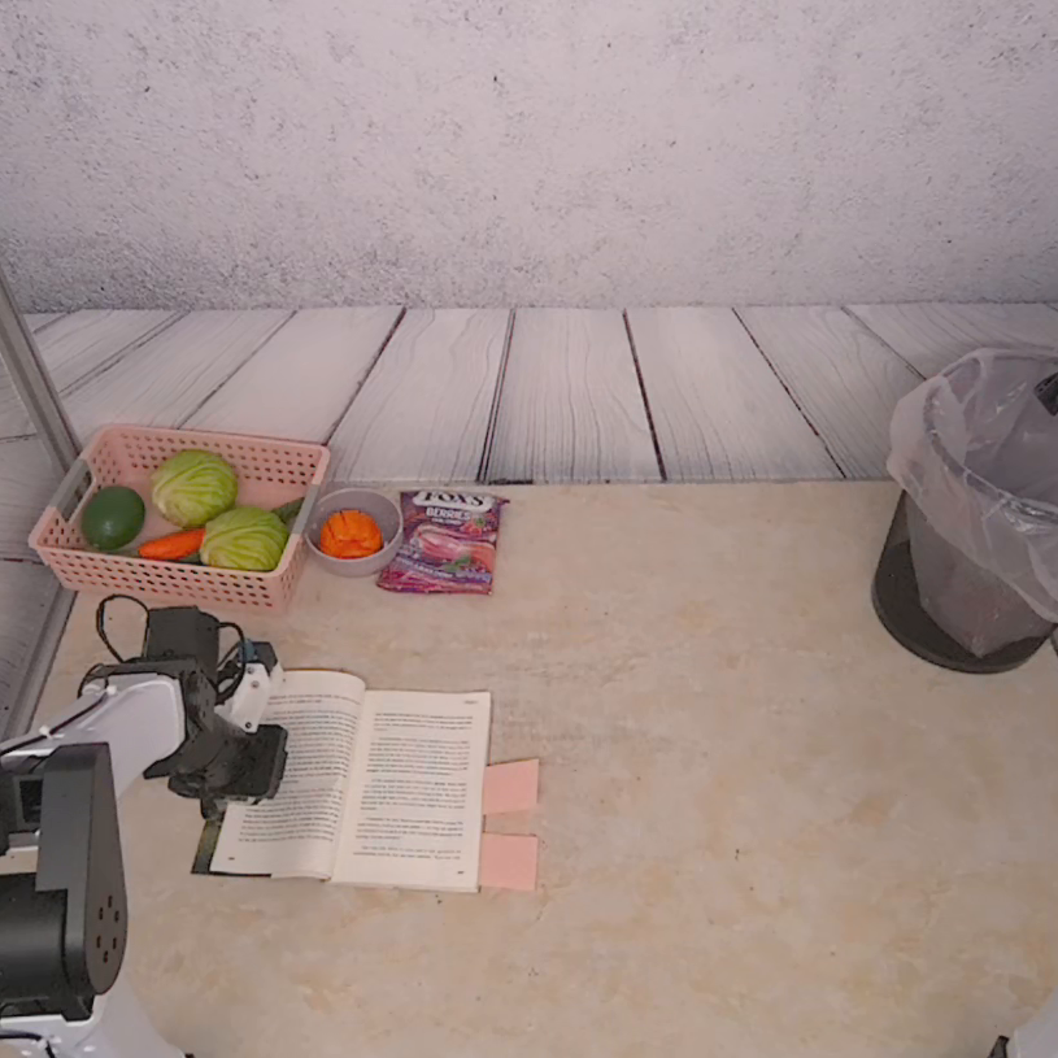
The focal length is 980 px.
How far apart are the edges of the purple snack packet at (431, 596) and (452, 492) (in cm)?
13.5
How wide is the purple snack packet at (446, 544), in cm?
12.4
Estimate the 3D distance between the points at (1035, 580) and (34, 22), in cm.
102.0
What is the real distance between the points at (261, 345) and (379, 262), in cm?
17.8
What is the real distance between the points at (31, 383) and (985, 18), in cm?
102.9
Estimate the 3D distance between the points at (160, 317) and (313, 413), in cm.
20.4
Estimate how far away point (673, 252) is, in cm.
102.6
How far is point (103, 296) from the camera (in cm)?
106.6
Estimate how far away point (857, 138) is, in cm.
93.9
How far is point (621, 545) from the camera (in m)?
1.185
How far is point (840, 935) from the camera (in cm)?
87.4
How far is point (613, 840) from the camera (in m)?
0.937
